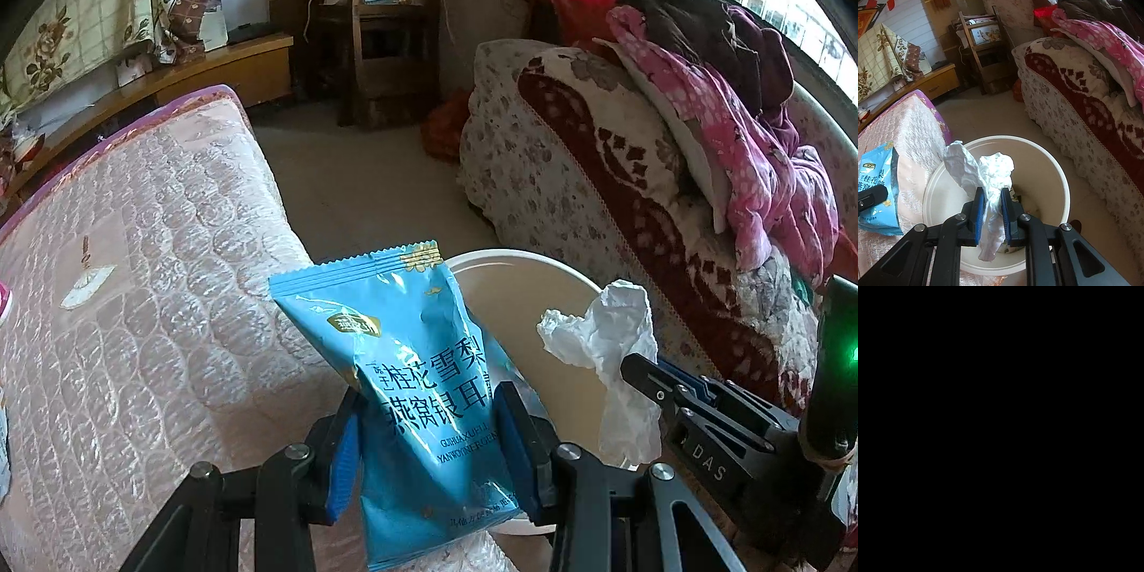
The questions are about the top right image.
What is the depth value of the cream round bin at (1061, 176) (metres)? roughly 0.201 m
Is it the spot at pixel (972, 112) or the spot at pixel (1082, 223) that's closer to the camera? the spot at pixel (1082, 223)
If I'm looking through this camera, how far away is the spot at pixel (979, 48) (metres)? roughly 0.985 m
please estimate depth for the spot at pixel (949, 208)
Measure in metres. roughly 0.271 m
